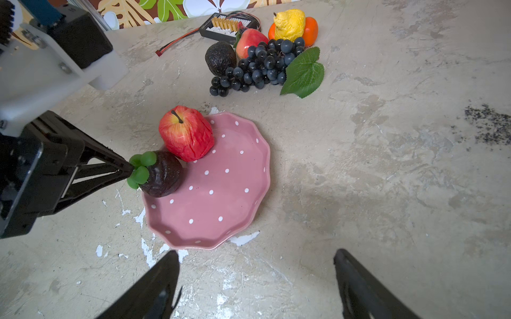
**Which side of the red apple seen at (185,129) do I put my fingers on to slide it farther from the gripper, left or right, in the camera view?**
Right

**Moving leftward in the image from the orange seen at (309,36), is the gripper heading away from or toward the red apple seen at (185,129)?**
Toward

